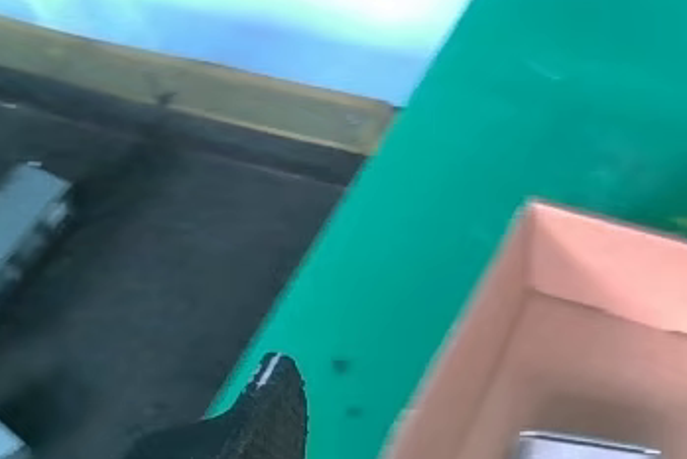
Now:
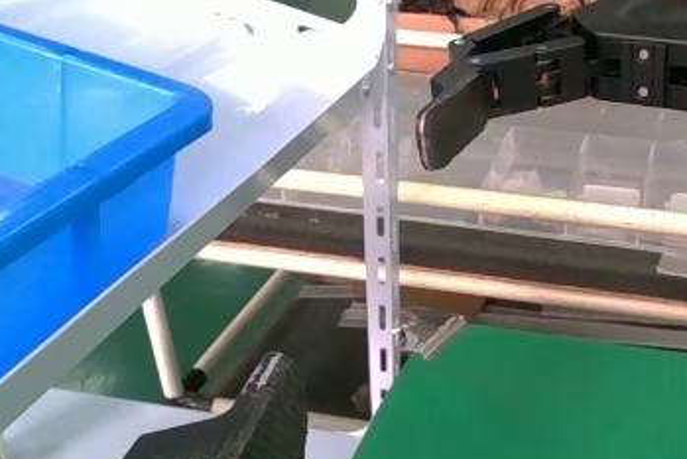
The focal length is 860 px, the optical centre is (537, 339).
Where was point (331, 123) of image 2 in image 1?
out of view
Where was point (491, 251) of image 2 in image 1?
out of view
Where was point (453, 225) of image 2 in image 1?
out of view
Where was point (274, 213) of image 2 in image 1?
out of view
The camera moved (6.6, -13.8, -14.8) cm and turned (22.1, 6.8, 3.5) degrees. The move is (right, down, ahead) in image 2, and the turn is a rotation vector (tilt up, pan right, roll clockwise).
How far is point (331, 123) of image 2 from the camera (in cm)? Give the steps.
In image 1: out of view, so can't triangulate
Depth by eye ≈ 53.5 cm
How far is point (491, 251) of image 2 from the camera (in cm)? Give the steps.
In image 1: out of view, so can't triangulate
Depth by eye ≈ 103.8 cm
